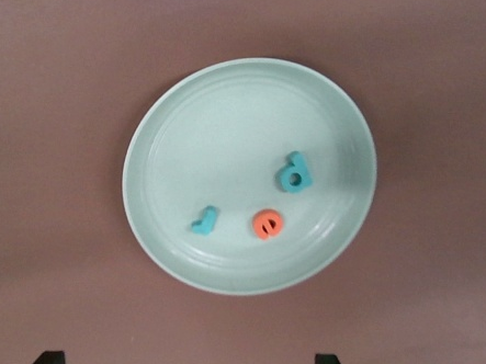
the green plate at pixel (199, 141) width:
19.6 cm
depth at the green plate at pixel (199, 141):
33.0 cm
